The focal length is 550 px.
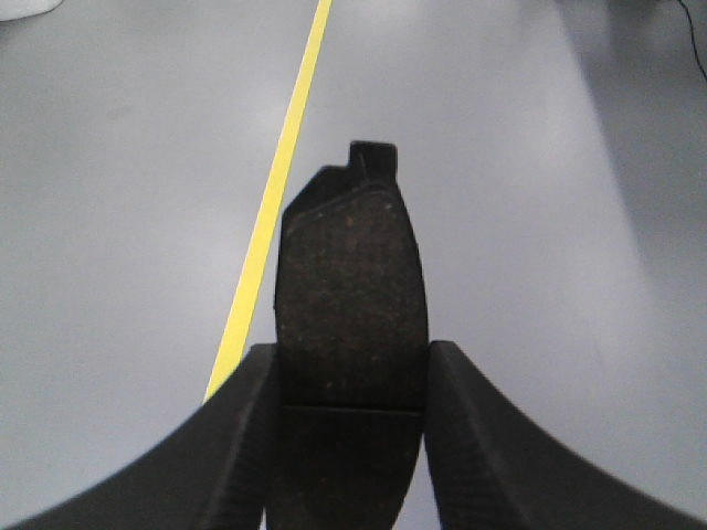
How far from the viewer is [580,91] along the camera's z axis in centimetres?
188.1

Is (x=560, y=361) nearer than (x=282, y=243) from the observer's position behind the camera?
No

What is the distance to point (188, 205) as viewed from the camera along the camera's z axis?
153.0 centimetres

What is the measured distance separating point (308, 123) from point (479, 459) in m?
1.78

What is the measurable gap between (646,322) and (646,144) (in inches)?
27.22

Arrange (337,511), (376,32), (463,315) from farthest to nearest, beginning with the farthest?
(376,32), (463,315), (337,511)

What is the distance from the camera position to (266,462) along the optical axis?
10.7 cm

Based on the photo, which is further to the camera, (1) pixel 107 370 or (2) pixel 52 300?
(2) pixel 52 300

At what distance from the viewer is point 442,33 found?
2.20m

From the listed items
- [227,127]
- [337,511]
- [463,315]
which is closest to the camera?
[337,511]

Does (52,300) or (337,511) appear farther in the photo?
(52,300)

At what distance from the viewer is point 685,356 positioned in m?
1.17

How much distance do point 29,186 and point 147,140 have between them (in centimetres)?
36.0

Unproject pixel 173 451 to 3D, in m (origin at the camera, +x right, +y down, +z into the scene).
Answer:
(-0.026, 0.030, 0.080)

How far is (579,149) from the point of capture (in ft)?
5.45

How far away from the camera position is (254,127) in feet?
5.82

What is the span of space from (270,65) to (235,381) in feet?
6.80

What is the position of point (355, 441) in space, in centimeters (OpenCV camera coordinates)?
(0.1, 4.3, 12.3)

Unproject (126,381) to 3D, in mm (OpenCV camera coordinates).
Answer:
(-476, 283, 1164)

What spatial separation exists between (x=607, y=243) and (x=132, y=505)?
148.9cm

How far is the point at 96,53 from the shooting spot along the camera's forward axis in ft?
7.08

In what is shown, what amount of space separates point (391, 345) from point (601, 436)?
3.618 feet

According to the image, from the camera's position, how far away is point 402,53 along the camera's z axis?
209.2 centimetres
